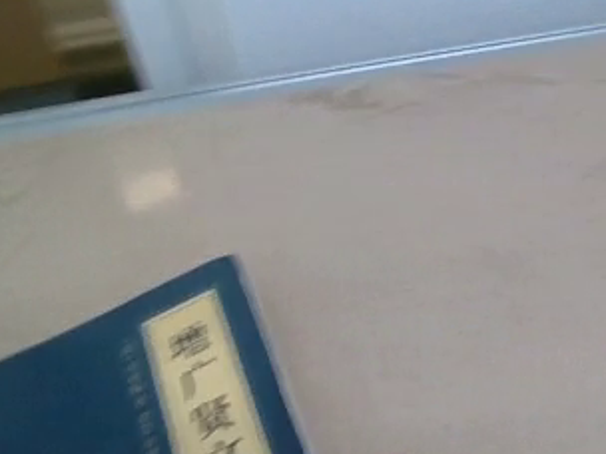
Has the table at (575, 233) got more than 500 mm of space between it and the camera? nope
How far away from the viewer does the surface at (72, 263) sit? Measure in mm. 376 mm
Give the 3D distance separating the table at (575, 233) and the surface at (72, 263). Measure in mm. 229 mm
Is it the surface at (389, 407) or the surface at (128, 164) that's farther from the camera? the surface at (128, 164)
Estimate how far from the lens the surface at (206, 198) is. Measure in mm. 395 mm
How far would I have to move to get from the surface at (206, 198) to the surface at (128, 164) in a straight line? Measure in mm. 58 mm
